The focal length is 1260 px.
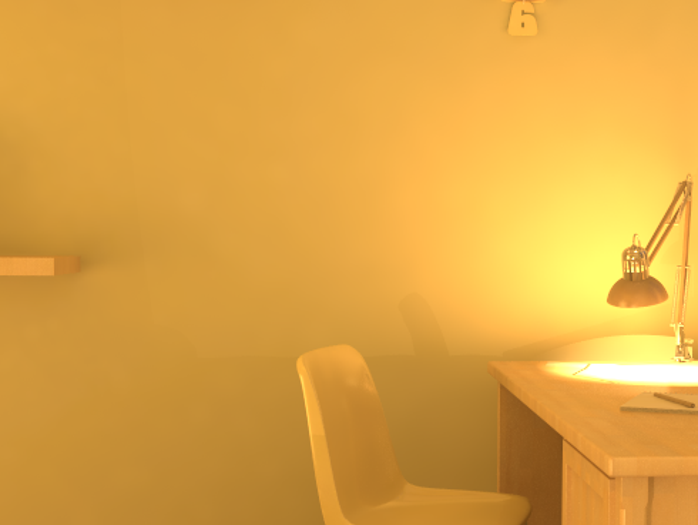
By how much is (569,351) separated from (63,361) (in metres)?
1.28

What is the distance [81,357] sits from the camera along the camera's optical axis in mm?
3229

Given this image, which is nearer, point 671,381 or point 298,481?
point 671,381

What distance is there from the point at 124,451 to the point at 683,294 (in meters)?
1.46

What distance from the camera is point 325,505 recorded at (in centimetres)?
253

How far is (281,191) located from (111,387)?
2.13 ft

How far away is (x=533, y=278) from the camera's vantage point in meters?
3.24

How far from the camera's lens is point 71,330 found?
10.6ft

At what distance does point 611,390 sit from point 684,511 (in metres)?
0.74

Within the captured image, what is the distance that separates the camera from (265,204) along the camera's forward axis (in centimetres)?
323

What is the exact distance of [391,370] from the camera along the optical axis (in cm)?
324

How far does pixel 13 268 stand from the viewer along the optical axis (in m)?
2.92

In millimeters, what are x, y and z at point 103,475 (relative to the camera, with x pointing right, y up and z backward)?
(-614, -536, -3235)

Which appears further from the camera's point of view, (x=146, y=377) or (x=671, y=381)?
(x=146, y=377)

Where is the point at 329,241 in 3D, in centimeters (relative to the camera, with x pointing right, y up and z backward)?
(-5, 5, -323)

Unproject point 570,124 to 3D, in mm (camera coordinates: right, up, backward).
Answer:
(571, 355, -3234)

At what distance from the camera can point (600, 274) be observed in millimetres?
3242

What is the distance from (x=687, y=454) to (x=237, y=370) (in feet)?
5.45

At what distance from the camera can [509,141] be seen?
3.23 meters

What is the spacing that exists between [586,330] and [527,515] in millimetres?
675

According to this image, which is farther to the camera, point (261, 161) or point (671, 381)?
point (261, 161)
